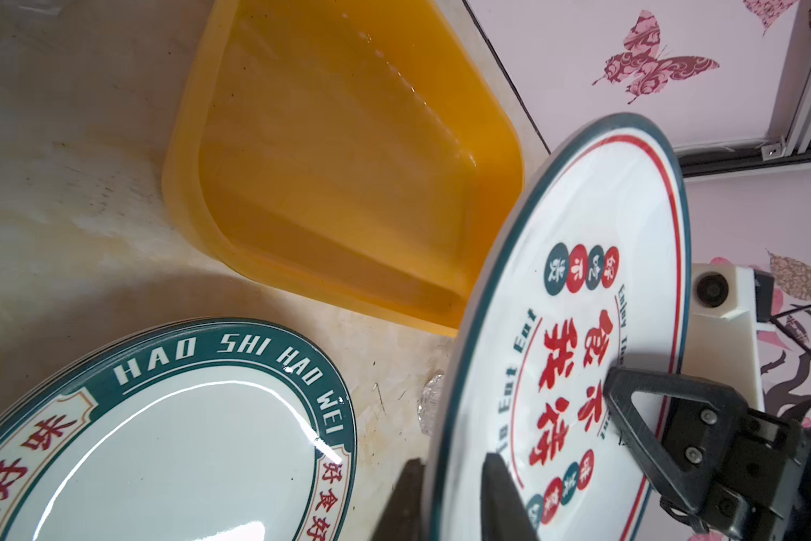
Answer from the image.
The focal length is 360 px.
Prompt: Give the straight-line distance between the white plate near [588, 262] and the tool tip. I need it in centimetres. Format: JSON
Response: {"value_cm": 9.4}

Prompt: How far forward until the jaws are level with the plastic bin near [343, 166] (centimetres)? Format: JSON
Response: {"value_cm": 24.7}

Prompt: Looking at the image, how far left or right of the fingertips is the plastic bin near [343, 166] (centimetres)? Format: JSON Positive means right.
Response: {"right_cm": -8.5}

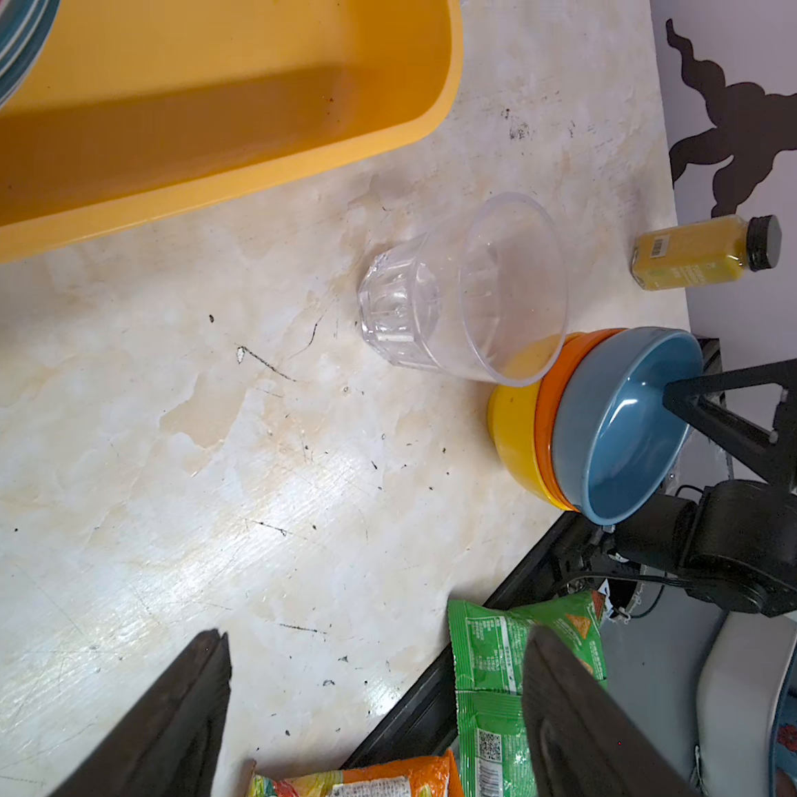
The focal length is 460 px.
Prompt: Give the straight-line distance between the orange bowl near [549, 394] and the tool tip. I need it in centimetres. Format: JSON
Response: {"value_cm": 21.4}

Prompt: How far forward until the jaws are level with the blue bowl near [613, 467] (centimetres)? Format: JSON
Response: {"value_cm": 19.3}

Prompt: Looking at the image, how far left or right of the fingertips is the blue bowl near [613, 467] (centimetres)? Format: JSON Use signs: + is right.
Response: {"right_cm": 16.7}

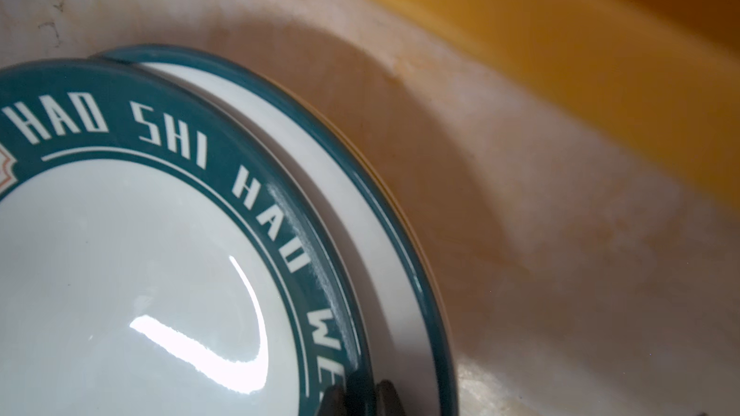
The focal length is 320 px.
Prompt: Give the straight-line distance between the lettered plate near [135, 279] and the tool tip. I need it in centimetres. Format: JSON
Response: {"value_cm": 9.0}

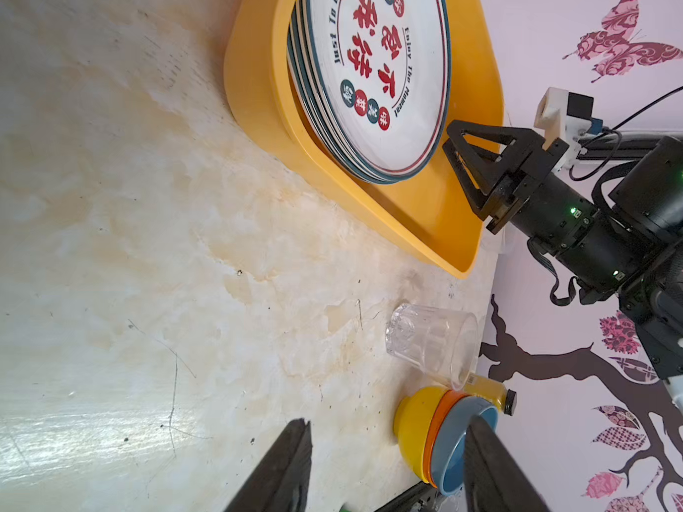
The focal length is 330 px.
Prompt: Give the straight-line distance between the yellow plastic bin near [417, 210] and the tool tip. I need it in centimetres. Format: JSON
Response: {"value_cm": 35.0}

